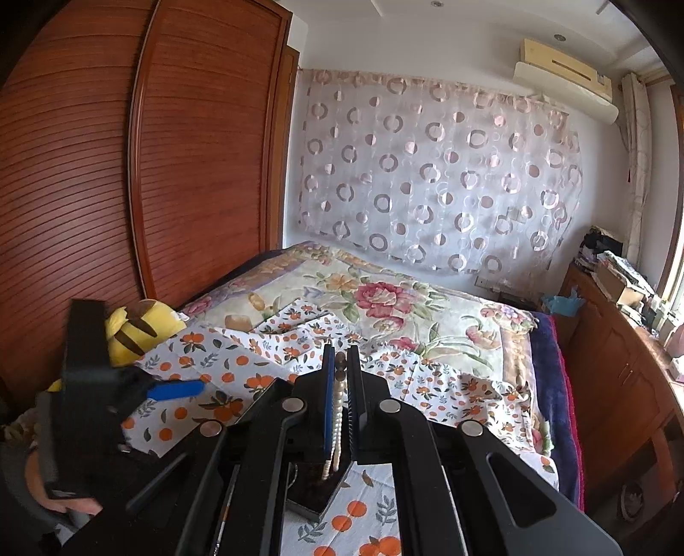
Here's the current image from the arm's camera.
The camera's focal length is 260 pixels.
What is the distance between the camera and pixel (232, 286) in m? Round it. 0.97 m
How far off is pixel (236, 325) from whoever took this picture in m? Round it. 0.80 m
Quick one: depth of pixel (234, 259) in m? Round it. 1.18 m
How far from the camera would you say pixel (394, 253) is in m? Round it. 2.09 m
